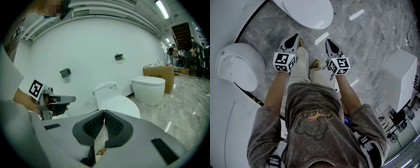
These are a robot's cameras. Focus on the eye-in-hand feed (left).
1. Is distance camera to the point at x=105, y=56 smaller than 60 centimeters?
No
